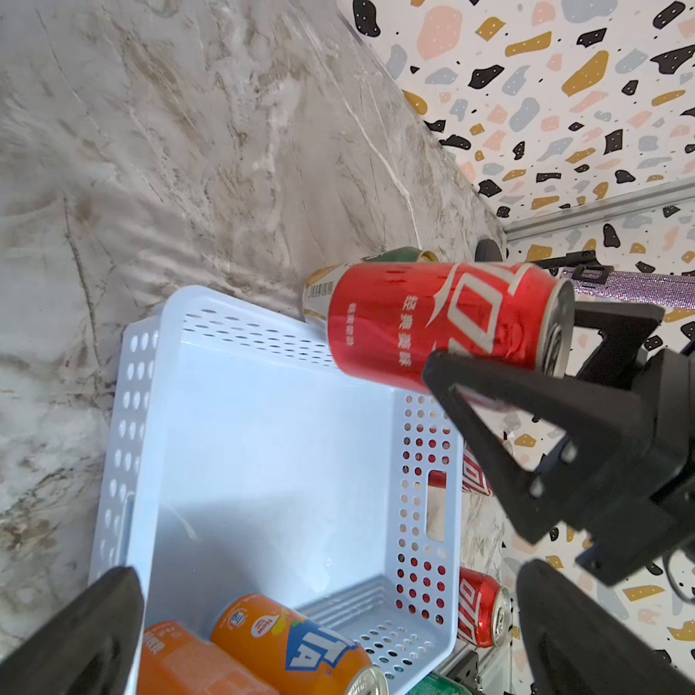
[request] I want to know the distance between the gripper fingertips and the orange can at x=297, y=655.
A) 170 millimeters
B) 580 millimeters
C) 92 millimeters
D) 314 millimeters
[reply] A
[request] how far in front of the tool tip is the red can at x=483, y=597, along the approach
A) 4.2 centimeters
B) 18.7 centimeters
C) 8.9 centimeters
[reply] B
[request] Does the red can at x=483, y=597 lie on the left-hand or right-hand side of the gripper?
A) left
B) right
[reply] B
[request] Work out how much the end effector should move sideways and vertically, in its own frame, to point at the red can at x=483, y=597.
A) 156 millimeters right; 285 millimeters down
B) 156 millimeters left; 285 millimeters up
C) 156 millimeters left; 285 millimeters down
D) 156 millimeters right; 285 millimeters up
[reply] A
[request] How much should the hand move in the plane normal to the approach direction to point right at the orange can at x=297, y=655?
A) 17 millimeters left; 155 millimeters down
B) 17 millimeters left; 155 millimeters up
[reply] A
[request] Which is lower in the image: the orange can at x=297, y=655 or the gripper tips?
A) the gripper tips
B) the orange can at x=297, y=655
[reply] B
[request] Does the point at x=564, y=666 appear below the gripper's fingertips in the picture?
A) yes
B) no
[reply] A
